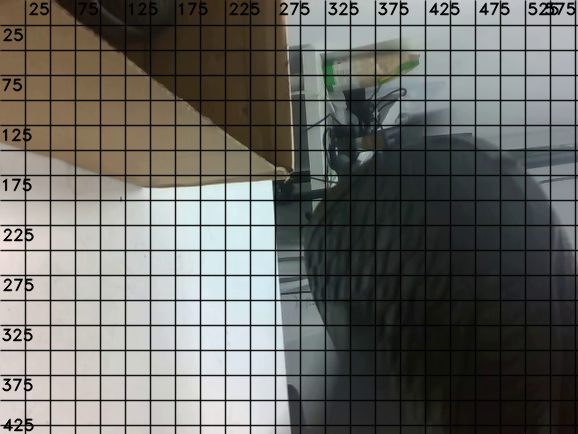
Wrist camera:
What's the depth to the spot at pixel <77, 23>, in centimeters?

16.8 centimetres

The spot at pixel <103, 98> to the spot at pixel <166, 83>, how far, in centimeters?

23.5 centimetres

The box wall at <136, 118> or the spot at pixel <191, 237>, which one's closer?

the box wall at <136, 118>

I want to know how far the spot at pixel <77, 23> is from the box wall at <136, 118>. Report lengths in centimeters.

9.3 centimetres

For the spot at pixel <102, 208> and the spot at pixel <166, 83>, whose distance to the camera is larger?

the spot at pixel <166, 83>

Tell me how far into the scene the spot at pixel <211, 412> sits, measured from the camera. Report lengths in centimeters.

54.5 centimetres

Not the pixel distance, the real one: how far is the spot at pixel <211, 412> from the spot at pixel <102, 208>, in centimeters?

25.4 centimetres

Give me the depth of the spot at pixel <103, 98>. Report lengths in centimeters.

23.1 centimetres

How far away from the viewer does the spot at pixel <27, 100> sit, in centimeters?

23.4 centimetres

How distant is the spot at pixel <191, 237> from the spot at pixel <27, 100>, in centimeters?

30.6 centimetres

